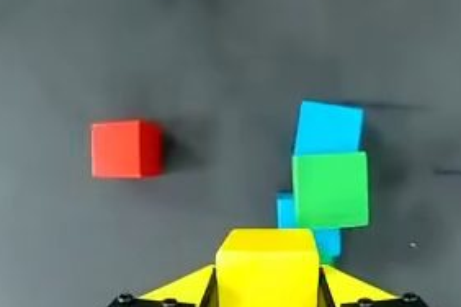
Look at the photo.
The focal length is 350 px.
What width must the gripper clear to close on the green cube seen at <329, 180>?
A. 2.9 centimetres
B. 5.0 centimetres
A
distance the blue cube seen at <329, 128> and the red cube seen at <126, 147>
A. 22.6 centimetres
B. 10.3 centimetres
B
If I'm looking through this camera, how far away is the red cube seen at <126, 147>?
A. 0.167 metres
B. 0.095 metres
A
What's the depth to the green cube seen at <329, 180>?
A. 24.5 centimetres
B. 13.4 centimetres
B
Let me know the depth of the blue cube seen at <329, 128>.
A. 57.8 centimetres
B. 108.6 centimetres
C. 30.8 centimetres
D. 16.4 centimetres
D
